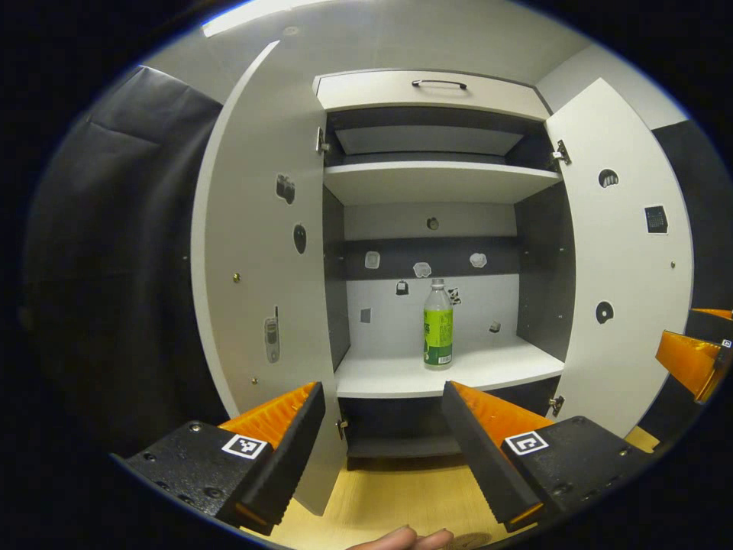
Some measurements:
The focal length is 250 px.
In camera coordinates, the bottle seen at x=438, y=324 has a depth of 0.447 m.
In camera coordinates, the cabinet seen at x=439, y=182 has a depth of 0.456 m.
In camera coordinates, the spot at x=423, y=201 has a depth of 0.608 m.
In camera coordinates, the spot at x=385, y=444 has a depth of 0.413 m.
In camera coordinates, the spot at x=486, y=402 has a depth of 0.110 m.
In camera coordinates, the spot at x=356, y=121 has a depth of 0.428 m.
